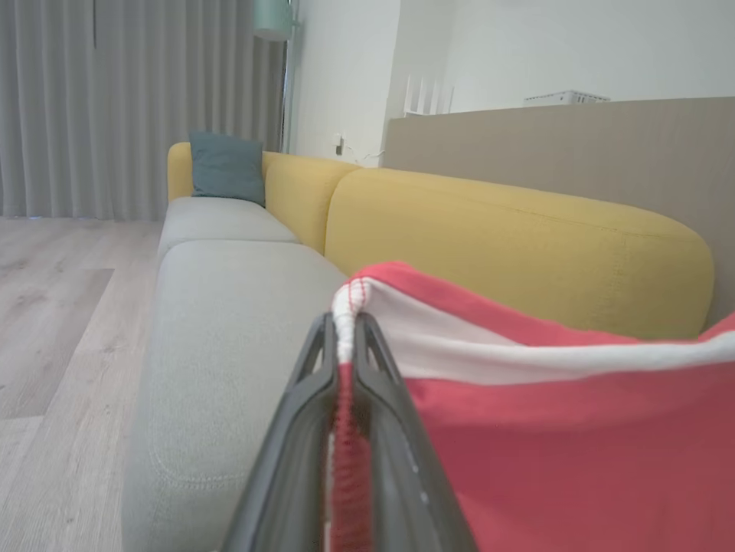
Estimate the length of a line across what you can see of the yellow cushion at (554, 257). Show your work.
Actual size ≈ 110.2 cm
Endpoints: (328, 217), (711, 286)
Apparent size = √((711 - 328)² + (286 - 217)²) = 389 px
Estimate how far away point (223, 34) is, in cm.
298.0
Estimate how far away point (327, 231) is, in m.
1.504
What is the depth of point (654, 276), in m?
0.524
